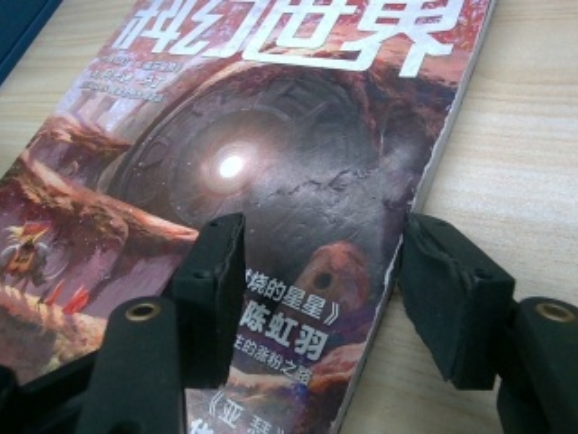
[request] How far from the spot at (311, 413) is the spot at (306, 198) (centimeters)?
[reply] 5.5
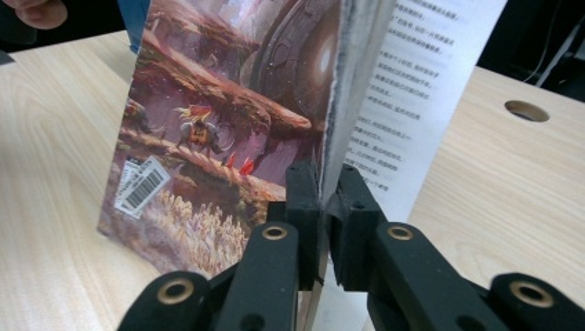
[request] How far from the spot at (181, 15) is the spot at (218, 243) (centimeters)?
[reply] 12.9
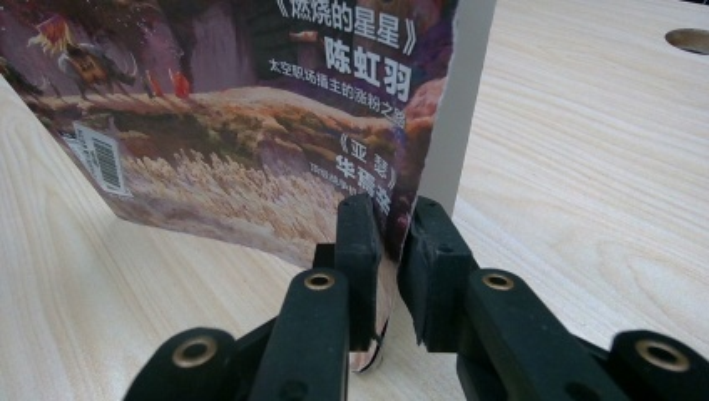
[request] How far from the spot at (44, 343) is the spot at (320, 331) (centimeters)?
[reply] 17.7
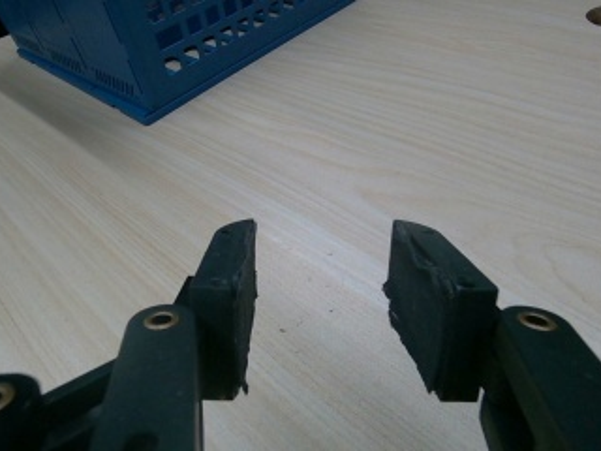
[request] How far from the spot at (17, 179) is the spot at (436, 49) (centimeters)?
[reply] 31.8
